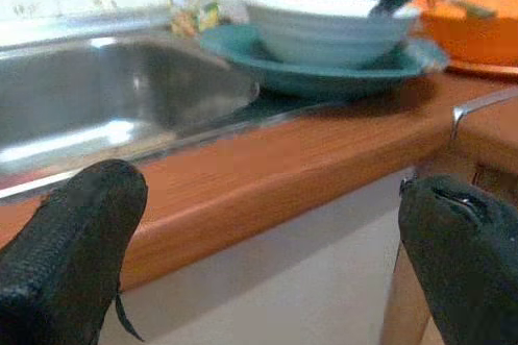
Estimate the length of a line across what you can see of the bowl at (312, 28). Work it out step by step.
Physical size: about 12.9 cm
Opposite edges: (254, 24), (405, 36)
Apparent size = sqrt((405 - 254)^2 + (36 - 24)^2) = 151 px
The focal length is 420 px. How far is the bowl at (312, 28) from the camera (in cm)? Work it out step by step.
Depth = focal length * physical size / apparent size = 420 * 12.9 / 151 = 35.9 cm
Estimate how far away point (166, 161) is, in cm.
27.7
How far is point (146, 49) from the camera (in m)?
0.62
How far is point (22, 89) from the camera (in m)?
0.58
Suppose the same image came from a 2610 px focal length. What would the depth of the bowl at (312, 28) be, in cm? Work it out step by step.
Depth = focal length * physical size / apparent size = 2610 * 12.9 / 151 = 223.0 cm
